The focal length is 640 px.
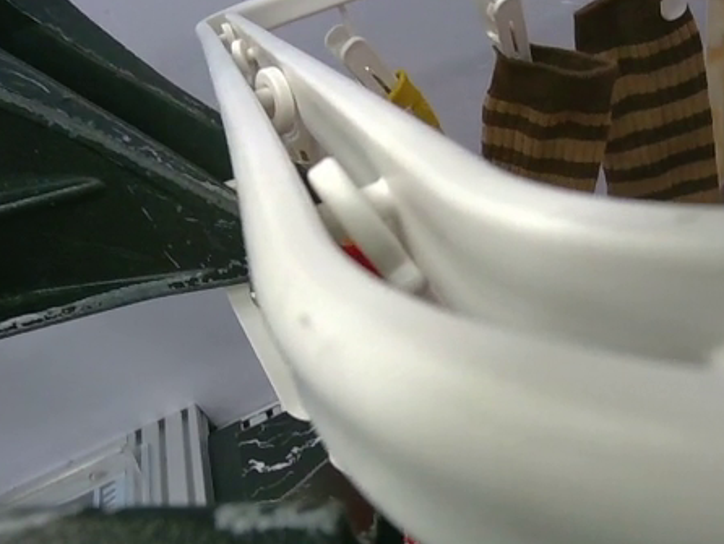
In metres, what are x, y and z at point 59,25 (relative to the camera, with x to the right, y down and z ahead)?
(-0.062, -0.051, 0.140)

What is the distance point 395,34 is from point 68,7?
0.460 meters

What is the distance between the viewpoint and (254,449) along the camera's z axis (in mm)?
692

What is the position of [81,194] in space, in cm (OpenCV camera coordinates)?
(-5.2, -1.4, 12.5)

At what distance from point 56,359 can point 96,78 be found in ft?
2.056

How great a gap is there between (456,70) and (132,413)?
522 millimetres

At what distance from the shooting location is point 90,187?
0.124 meters

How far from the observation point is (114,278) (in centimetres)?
13.4

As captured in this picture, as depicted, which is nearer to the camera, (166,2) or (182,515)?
(182,515)

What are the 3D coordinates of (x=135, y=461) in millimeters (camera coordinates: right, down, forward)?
(-256, 216, 732)

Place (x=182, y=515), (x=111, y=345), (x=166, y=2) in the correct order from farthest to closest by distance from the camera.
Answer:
(x=111, y=345), (x=166, y=2), (x=182, y=515)

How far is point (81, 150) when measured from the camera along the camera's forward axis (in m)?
0.121

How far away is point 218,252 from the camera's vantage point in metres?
0.125

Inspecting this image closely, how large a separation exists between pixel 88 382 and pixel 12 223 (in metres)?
0.640

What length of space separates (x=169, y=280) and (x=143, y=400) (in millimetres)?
666

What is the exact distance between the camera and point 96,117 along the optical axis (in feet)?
0.405

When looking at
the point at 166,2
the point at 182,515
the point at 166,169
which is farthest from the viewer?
the point at 166,2

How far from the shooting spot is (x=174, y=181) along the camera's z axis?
12.0 centimetres

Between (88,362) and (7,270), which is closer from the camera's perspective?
(7,270)

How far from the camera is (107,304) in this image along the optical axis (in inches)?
5.39

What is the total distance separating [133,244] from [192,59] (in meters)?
0.460

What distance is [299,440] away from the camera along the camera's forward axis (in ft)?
2.220

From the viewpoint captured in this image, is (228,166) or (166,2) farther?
(166,2)
